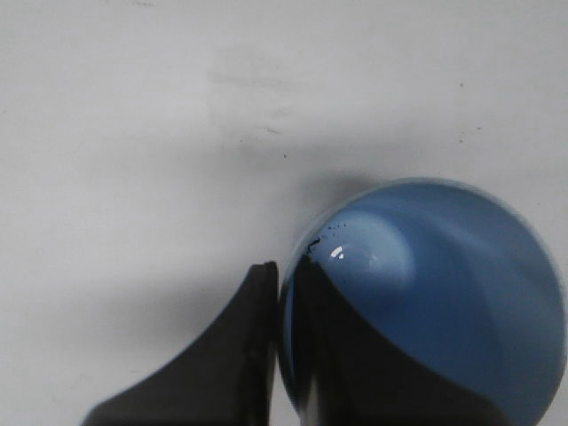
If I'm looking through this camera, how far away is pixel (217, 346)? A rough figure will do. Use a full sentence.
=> Pixel (217, 346) appears at a camera distance of 8 centimeters.
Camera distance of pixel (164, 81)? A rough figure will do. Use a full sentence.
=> The distance between the lens and pixel (164, 81) is 19 centimeters.
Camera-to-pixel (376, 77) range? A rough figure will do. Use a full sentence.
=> From the lens, pixel (376, 77) is about 19 centimeters away.
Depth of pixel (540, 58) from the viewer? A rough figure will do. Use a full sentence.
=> Seen from the camera, pixel (540, 58) lies at a depth of 20 centimeters.
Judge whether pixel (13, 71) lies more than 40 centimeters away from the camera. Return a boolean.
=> false
